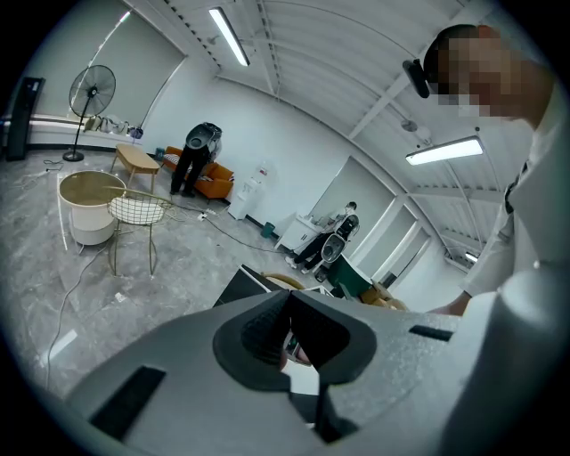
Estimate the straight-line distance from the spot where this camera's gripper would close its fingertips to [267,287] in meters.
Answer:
0.47

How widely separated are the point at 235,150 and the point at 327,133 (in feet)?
6.54

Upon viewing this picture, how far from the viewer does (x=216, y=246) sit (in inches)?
62.79

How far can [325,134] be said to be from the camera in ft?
8.03

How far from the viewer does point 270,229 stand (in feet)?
8.46

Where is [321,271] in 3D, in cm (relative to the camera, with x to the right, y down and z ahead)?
(72.5, 98.8, 268.1)

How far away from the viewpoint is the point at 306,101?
2127mm

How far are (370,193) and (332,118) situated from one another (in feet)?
5.84

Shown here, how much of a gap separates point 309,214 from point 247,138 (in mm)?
2139

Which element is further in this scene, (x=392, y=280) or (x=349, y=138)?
(x=392, y=280)

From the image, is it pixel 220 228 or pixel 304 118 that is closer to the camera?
pixel 220 228

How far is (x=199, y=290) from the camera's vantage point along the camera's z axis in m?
0.97

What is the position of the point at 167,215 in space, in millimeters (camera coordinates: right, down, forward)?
(-1547, -118, 1401)

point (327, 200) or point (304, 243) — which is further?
point (327, 200)

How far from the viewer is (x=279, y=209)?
2.84 meters

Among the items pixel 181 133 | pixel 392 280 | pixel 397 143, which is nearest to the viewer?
pixel 397 143

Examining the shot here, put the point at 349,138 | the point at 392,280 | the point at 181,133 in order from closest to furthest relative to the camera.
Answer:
the point at 349,138
the point at 181,133
the point at 392,280

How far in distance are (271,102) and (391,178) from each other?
3186 millimetres

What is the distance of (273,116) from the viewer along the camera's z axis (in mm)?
2415

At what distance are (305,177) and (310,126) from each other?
43.58 inches

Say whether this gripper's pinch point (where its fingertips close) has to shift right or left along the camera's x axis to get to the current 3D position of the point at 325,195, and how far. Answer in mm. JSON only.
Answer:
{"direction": "right", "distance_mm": 803}

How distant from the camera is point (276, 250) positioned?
2480 mm

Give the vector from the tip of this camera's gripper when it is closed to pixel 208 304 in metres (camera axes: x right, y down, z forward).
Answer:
(-0.658, 0.611, 0.814)

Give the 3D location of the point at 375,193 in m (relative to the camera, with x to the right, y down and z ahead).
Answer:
(1.983, -0.688, 2.677)

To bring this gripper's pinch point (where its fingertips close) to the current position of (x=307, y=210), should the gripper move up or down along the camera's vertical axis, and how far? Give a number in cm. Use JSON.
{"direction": "up", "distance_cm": 34.3}

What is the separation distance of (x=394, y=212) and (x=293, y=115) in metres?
3.12

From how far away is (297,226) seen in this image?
7.896 feet
